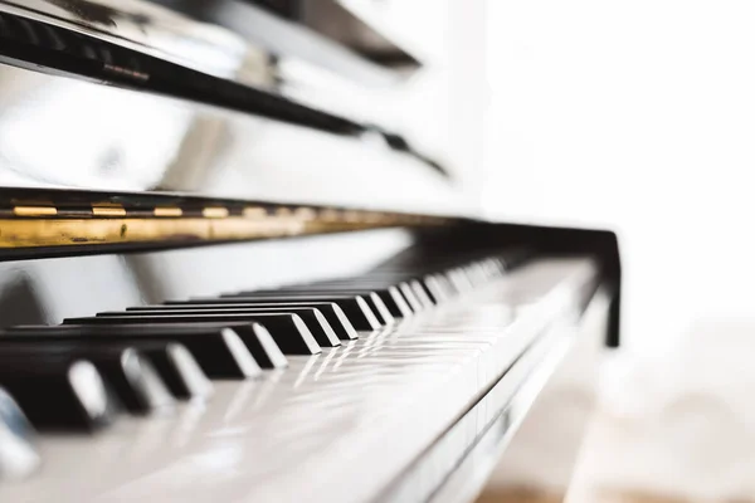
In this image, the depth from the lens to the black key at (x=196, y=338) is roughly 47 centimetres.
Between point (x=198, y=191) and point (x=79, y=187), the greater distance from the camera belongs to point (x=198, y=191).
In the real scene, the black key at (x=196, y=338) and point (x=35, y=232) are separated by 11 centimetres, point to point.
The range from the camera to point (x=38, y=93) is 54 centimetres.
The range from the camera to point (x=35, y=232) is 55 centimetres.
